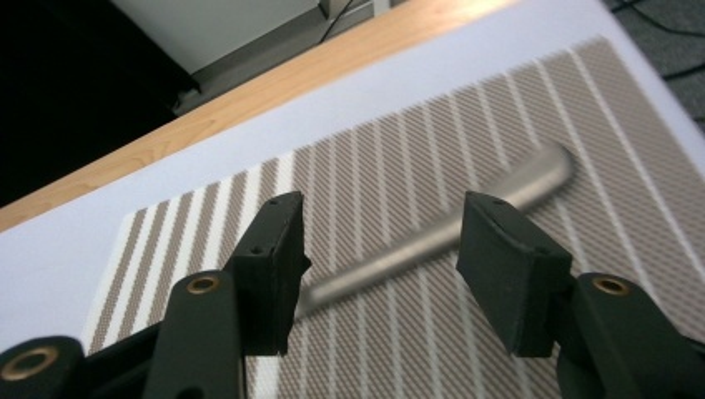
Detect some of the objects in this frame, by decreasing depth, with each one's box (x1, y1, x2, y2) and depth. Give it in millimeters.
silver metal knife: [294, 143, 575, 319]; 134 mm
striped placemat: [83, 38, 705, 397]; 116 mm

